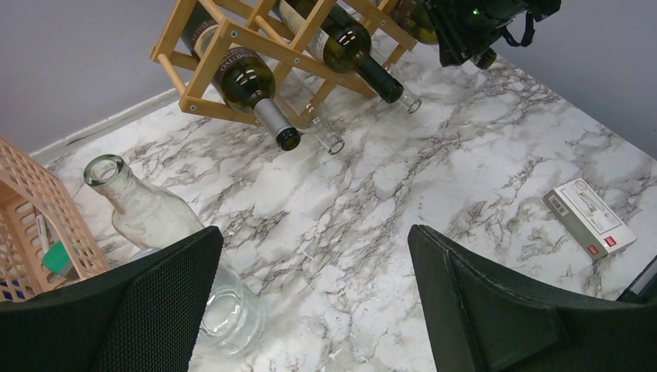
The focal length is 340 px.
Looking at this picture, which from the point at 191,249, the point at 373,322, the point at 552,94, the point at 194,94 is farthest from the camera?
the point at 552,94

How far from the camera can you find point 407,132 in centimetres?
59.5

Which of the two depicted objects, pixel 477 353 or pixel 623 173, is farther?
pixel 623 173

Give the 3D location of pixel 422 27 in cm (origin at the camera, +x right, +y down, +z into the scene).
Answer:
(14.1, -25.1, 51.6)

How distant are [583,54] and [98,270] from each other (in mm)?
860

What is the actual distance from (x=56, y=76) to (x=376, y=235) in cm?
55.8

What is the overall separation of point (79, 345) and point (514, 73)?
0.784 m

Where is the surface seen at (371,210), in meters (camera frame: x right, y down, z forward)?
(0.061, 0.031, 0.519)

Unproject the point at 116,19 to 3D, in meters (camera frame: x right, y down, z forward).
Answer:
(-0.335, -0.265, 0.517)

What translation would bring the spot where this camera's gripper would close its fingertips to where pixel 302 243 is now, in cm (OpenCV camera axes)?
(-3.5, 5.9, 34.2)

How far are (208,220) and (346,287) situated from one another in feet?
0.757

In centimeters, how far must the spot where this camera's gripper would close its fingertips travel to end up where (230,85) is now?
32.7

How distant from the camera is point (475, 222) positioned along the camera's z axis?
509mm

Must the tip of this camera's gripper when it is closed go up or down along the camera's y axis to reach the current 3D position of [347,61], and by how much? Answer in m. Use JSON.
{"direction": "up", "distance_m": 0.196}

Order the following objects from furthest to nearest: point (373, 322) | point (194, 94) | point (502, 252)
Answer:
1. point (502, 252)
2. point (373, 322)
3. point (194, 94)

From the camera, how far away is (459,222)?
509mm

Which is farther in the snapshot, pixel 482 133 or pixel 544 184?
pixel 482 133

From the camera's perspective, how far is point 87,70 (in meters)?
0.544

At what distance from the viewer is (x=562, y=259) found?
0.479 m

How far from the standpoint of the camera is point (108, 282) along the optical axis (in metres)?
0.083

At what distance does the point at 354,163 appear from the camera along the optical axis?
562mm

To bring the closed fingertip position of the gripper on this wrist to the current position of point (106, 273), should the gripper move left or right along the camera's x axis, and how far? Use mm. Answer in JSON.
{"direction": "left", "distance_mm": 53}

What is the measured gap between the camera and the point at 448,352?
0.107 meters

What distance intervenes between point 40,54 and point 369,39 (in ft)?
1.582

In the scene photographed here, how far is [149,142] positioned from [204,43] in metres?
0.239

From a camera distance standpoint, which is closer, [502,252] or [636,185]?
[502,252]

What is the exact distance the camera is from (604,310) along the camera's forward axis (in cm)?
4.7
